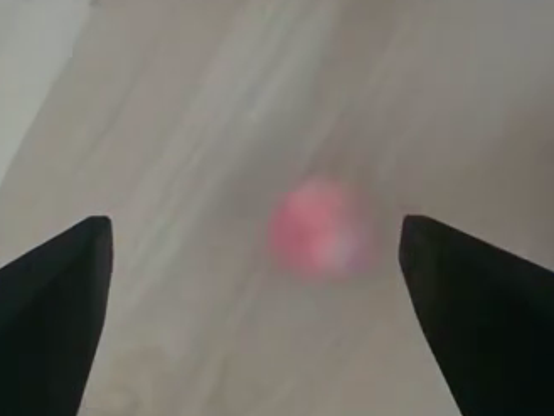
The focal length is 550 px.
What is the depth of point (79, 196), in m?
0.20
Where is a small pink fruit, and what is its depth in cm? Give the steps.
Location: (319, 229)
Edge pixels: (314, 181), (314, 275)
Size in pixels = 275 - 181 = 94 px
Real size ≈ 3.2 cm
Depth = focal length × real size / size in pixels = 550 × 3.2 / 94 = 18.7 cm
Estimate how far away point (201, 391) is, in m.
0.20
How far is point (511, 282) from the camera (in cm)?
7.5
